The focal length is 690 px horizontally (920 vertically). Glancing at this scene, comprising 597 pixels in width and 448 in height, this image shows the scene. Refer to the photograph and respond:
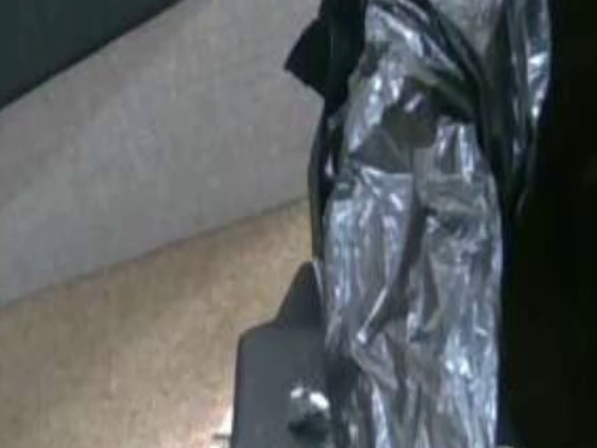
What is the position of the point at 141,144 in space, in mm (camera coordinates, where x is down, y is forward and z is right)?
(-40, 467, -108)

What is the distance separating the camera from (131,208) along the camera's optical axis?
1.639ft

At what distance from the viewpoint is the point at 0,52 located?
0.36 m

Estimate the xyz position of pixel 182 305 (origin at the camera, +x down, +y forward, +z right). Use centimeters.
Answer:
(4.7, 51.3, -8.9)

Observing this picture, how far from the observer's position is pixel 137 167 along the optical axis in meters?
0.48

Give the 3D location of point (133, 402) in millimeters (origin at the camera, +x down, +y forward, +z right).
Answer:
(95, 472, -118)

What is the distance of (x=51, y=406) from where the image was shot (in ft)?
1.58

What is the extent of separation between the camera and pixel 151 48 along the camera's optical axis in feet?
1.39

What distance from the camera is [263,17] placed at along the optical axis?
438mm

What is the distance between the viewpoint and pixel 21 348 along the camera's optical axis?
1.679 ft

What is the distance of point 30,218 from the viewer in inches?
18.72

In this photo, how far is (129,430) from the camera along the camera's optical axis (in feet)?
1.51
